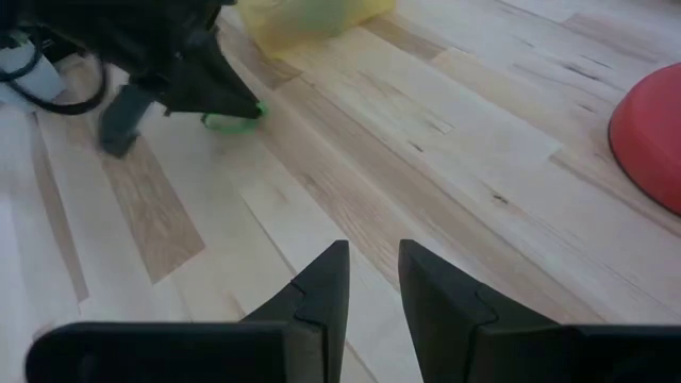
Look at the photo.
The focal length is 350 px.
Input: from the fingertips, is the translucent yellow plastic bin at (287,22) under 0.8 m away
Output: yes
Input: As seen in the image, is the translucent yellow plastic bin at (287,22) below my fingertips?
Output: no
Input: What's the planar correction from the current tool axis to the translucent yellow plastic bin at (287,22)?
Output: left: 0.068 m; up: 0.097 m
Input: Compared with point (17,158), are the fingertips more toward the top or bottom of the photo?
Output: bottom
